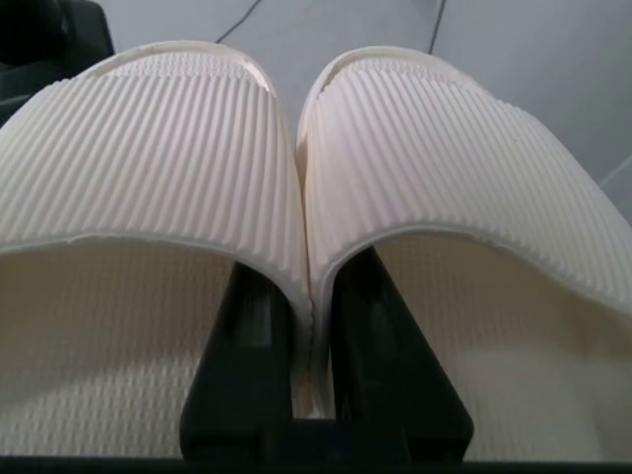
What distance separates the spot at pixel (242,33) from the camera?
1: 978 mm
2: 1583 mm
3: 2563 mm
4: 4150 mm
1
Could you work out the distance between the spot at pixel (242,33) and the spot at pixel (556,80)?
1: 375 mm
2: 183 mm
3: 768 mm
3
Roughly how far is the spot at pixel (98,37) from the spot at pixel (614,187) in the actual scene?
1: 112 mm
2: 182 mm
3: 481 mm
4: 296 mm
3
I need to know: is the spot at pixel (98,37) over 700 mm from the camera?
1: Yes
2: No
2
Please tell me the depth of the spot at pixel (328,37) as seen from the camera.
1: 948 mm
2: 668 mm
1
